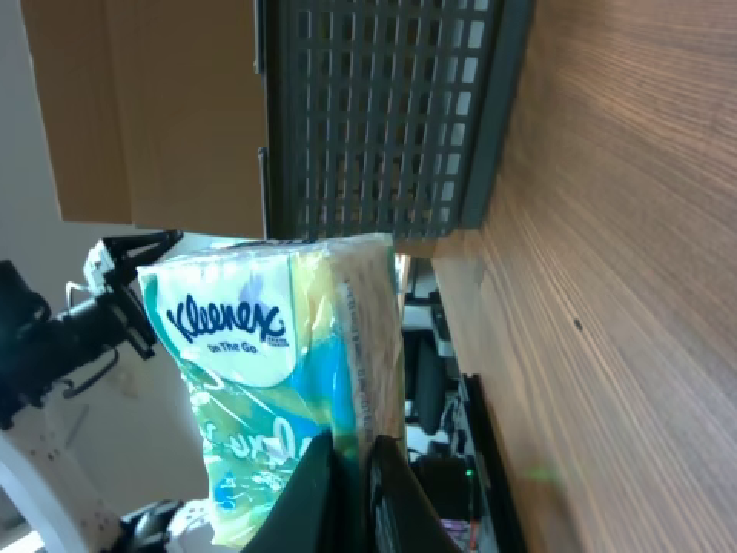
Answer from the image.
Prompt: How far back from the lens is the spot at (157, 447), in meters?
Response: 3.598 meters

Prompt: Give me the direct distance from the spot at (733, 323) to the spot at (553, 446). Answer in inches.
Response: 8.3 inches

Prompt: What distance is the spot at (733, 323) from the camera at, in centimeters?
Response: 22.9 centimeters

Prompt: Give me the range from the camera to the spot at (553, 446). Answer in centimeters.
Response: 40.4 centimeters

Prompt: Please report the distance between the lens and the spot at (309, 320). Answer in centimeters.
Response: 8.4 centimeters

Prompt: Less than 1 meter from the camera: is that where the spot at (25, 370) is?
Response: yes

